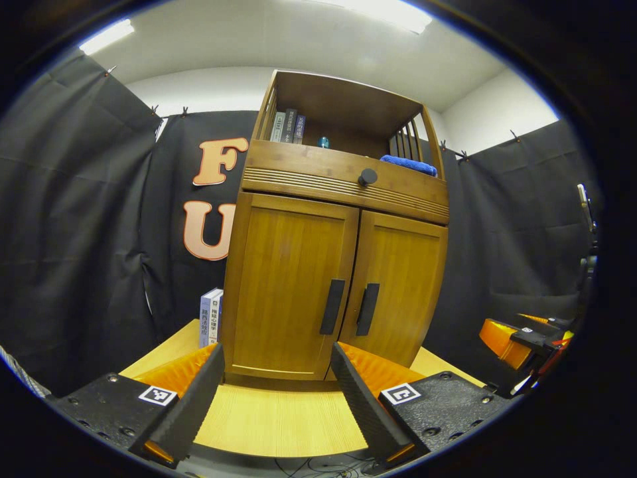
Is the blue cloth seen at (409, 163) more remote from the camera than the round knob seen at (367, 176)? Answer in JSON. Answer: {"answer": true}
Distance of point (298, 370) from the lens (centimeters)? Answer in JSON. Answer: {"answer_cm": 46.4}
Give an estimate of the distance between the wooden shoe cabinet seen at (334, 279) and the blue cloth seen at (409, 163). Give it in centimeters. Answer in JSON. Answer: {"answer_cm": 44.6}
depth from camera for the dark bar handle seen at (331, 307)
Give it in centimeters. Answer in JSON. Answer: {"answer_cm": 43.9}
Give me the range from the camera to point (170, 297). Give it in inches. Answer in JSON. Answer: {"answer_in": 37.8}
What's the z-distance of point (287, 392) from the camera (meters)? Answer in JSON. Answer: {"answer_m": 0.483}
